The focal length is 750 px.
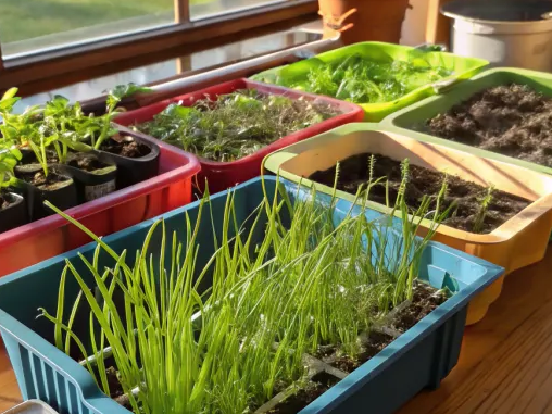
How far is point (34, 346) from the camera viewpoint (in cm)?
62

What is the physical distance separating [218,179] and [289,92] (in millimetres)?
316

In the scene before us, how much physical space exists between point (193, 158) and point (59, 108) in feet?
0.60

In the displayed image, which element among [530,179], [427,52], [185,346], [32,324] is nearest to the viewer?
[185,346]

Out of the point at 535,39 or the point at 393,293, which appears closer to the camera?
the point at 393,293

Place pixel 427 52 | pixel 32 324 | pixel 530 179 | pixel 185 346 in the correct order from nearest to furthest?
pixel 185 346, pixel 32 324, pixel 530 179, pixel 427 52

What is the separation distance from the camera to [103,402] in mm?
585

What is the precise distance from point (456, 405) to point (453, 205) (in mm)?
245

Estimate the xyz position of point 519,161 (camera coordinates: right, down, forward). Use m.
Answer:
(0.33, -0.06, 1.02)

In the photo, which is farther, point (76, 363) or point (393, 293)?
point (393, 293)

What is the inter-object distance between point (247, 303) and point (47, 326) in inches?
8.5

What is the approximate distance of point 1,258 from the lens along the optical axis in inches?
31.1

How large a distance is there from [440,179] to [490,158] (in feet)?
0.24

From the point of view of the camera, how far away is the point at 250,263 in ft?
2.52

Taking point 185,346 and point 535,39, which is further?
point 535,39

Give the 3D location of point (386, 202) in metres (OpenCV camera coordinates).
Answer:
(0.13, -0.01, 0.91)

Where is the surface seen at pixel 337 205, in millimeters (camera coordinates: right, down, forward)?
(74, -1, 904)

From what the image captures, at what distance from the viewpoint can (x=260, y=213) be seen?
3.06ft

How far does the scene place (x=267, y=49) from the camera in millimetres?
1705

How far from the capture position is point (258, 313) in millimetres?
699

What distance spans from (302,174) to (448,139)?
276 millimetres

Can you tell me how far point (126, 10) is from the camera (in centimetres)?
153

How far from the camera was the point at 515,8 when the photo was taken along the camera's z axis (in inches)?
66.0
